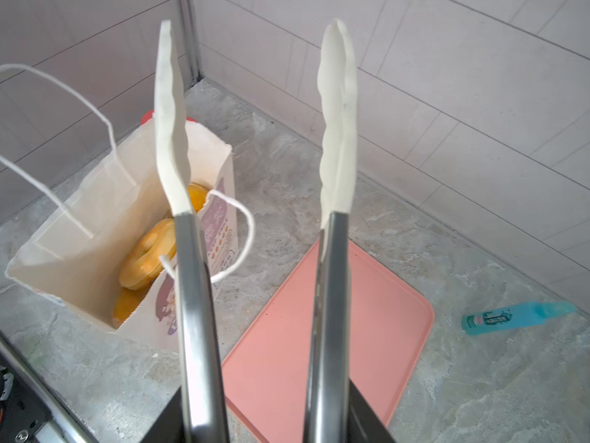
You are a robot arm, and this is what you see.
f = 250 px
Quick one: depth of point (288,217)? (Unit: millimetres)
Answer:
574 mm.
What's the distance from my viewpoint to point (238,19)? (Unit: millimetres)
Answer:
597 mm.
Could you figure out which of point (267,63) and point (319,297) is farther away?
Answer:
Point (267,63).
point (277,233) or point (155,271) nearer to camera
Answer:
Point (155,271).
